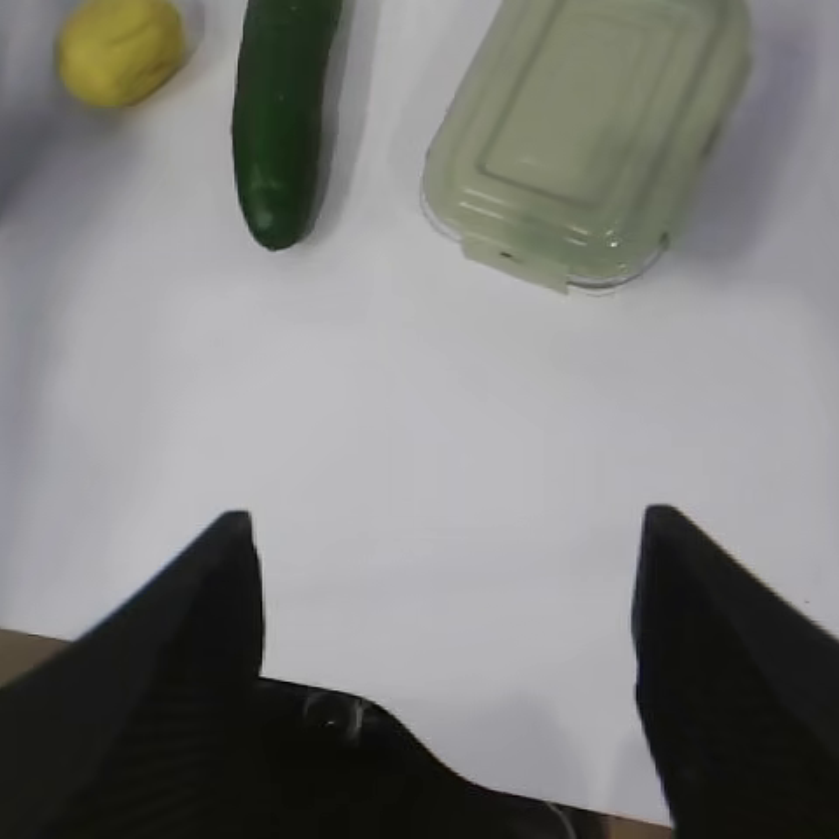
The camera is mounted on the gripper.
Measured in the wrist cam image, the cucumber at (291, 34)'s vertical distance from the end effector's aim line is 57 millimeters up.
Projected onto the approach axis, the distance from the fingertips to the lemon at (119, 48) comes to 341 millimeters.
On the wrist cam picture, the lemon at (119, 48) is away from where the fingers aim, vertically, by 51 millimeters up.
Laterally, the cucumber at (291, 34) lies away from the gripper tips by 63 millimeters left.
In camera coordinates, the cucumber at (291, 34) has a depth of 394 millimeters.
